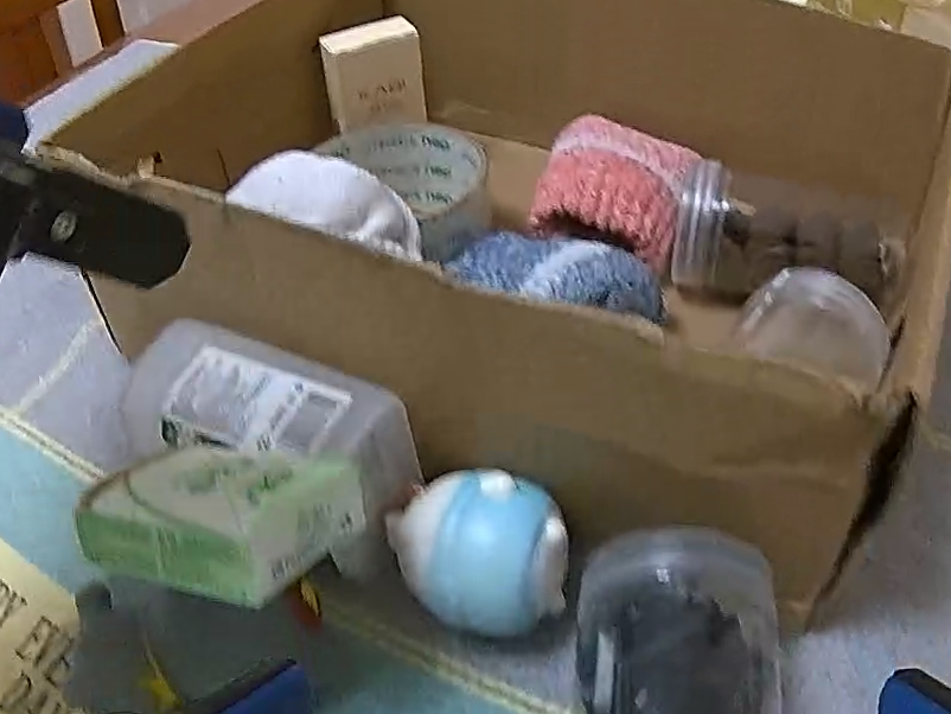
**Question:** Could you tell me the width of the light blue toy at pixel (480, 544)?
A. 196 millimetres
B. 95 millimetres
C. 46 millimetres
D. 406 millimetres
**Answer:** C

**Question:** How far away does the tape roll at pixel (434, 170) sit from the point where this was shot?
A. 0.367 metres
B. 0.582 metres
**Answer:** A

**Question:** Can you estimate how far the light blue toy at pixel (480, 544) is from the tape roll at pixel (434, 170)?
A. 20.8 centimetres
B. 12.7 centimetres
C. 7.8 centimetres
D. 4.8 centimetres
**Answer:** A

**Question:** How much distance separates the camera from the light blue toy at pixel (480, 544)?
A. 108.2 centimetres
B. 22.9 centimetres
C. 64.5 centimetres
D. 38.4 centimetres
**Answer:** B

